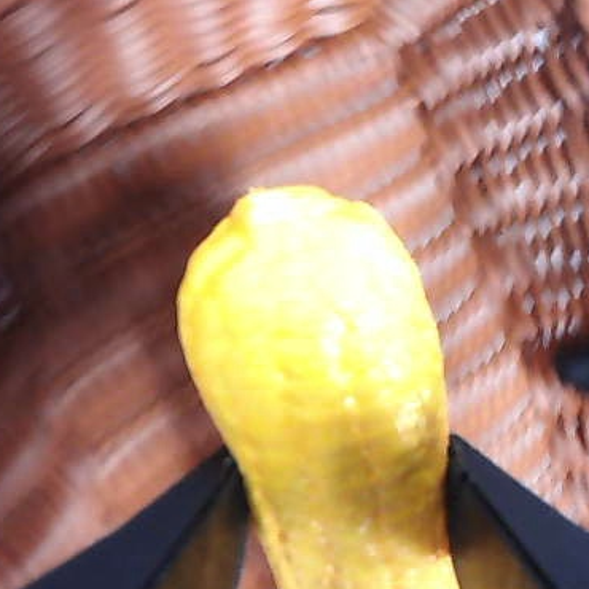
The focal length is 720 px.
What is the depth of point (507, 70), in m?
0.204
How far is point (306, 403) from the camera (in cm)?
13.9
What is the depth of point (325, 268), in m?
0.137
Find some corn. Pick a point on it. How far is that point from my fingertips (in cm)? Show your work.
Where the fingertips would meet: at (345, 460), depth ≈ 13.3 cm
Corn: at (327, 411), depth ≈ 14.0 cm
Forward = object depth - fingertip depth = 14.0 - 13.3 = 0.7 cm
Right of the fingertips ≈ -0.4 cm
Down from the fingertips ≈ -0.8 cm
Distance = √(forward² + right² + down²) = √(0.7² + (-0.4)² + (-0.8)²) = 1.1 cm
